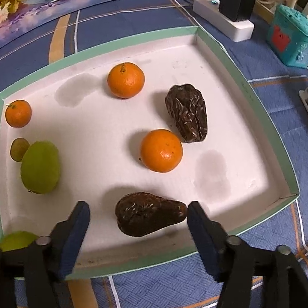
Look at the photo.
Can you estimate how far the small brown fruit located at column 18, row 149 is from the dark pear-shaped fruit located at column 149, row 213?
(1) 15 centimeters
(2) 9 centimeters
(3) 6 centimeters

1

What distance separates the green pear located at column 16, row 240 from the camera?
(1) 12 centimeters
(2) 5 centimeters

1

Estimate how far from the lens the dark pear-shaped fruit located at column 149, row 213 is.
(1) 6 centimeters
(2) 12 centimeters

2

